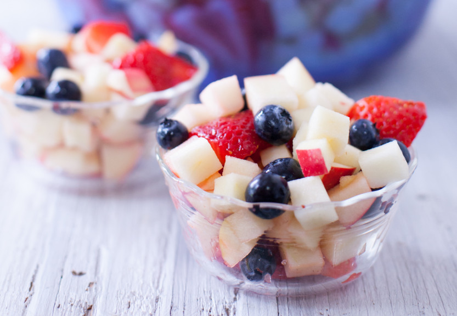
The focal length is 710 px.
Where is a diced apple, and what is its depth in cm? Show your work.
Pixel: (72, 162)
Endpoints: (43, 157), (100, 166)
Size in pixels = sqrt((100 - 43)^2 + (166 - 157)^2) = 58 px
Real size: about 2.6 cm
Distance = focal length * real size / size in pixels = 710 * 2.6 / 58 = 31.8 cm
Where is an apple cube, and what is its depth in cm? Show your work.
Pixel: (240, 235)
Endpoints: (223, 258), (255, 215)
Size in pixels = sqrt((255 - 223)^2 + (258 - 215)^2) = 54 px
Real size: about 1.7 cm
Distance = focal length * real size / size in pixels = 710 * 1.7 / 54 = 22.4 cm
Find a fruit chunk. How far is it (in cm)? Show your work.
Pixel: (391, 116)
Endpoints: (352, 106), (423, 124)
Size in pixels = sqrt((423 - 352)^2 + (124 - 106)^2) = 73 px
Real size: about 2.7 cm
Distance = focal length * real size / size in pixels = 710 * 2.7 / 73 = 26.3 cm
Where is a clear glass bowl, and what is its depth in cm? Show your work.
Pixel: (283, 238)
Endpoints: (182, 229), (382, 244)
Size in pixels = sqrt((382 - 182)^2 + (244 - 229)^2) = 201 px
Real size: about 6.7 cm
Distance = focal length * real size / size in pixels = 710 * 6.7 / 201 = 23.7 cm
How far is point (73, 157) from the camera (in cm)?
31.3
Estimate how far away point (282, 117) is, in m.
0.243
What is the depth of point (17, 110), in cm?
30.8
